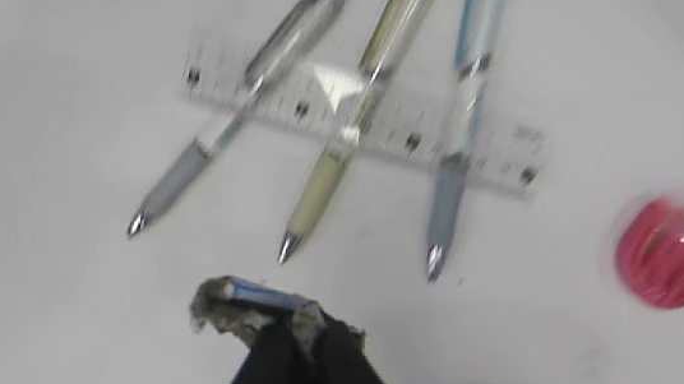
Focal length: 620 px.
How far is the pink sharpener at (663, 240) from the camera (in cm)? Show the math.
Actual size ~ 4.5 cm
Endpoints: (663, 198), (663, 308)
Size in pixels = 308 - 198 = 110 px
Depth = focal length * actual size / size in pixels = 620 * 4.5 / 110 = 25.4 cm
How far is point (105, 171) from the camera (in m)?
0.302
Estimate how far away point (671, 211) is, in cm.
25.9
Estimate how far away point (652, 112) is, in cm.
26.5
